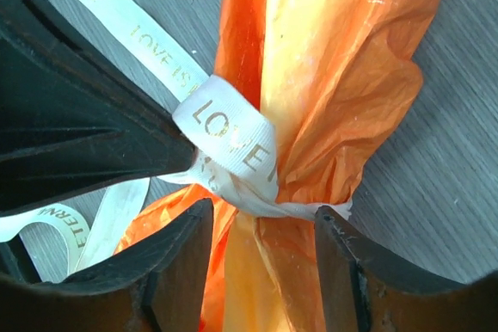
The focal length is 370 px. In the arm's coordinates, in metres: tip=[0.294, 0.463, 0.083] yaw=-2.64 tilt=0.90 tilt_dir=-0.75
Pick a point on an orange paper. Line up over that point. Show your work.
Orange paper: pixel (324, 23)
Going straight down, the gripper lands at: (261, 209)
Error right in the image ≈ 0.029 m
Error up in the image ≈ 0.065 m
Image right, in the arm's axes = (cos(yaw), sin(yaw)) = (cos(-2.64), sin(-2.64)) = (-0.877, -0.481)
Image up, in the arm's axes = (-sin(yaw), cos(yaw)) = (0.481, -0.877)
Move = error right * image right + error up * image up = 0.029 * (-0.877, -0.481) + 0.065 * (0.481, -0.877) = (0.006, -0.071) m
New position = tip + move = (0.294, 0.463) + (0.006, -0.071) = (0.300, 0.392) m
Distance to move = sqrt(0.006^2 + (-0.071)^2) = 0.071 m
Lined up before moving (within 0.02 m)? 0.071 >= 0.02, so no
